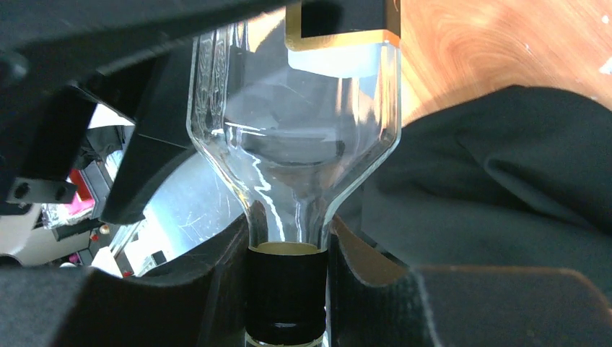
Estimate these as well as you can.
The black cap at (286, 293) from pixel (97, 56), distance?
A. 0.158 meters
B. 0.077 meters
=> B
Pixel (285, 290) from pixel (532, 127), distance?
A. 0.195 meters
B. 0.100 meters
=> A
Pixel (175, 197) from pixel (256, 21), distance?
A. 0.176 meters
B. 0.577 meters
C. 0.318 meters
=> B
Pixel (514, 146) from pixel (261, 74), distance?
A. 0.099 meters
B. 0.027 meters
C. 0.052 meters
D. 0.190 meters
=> D
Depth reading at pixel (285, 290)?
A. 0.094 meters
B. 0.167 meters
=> A
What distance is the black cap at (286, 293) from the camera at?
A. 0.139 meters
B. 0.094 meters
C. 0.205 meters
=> B
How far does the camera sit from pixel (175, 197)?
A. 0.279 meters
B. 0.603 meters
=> B
